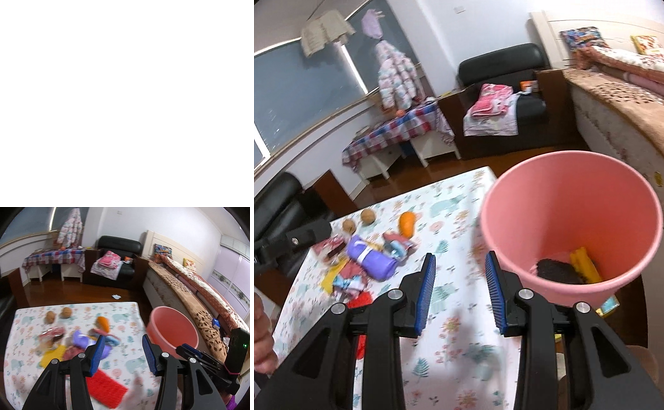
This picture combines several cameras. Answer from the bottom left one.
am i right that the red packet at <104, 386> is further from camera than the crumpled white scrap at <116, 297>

No

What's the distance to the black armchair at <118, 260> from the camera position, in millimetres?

Approx. 1279 mm

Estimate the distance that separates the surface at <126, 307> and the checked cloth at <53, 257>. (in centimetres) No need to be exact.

Approx. 145 cm

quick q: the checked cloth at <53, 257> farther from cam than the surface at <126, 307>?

Yes

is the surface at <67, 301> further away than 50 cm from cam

Yes

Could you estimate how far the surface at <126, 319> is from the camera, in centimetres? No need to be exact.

Approx. 33 cm

